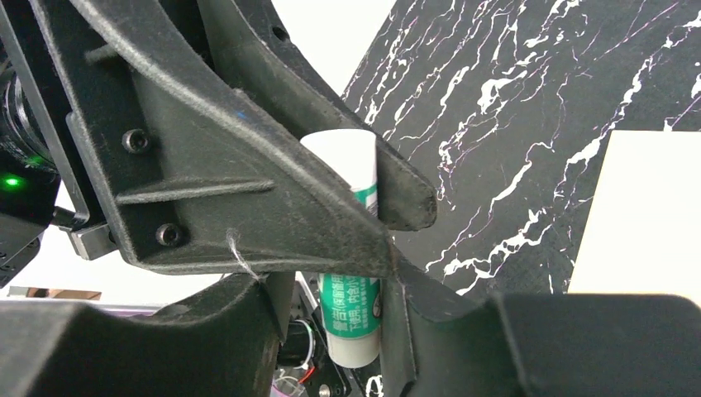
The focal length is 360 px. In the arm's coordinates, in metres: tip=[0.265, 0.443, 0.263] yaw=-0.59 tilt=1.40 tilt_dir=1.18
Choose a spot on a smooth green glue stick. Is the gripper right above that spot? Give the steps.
Smooth green glue stick: at (344, 146)
Where the gripper would land: (332, 244)
Offset right in the image ≈ 0.052 m
Offset up in the image ≈ 0.005 m
Image right, in the arm's axes = (cos(yaw), sin(yaw)) = (cos(-0.59), sin(-0.59)) = (0.831, -0.556)
Image up, in the arm's axes = (-sin(yaw), cos(yaw)) = (0.556, 0.831)
Move = offset right × image right + offset up × image up = 0.052 × (0.831, -0.556) + 0.005 × (0.556, 0.831) = (0.046, -0.025) m
Target = tip + move = (0.265, 0.443) + (0.046, -0.025) = (0.311, 0.418) m
Distance to move = √(0.046² + (-0.025)²) = 0.052 m
Lined up (within 0.02 m)? 0.052 ≥ 0.02, so no
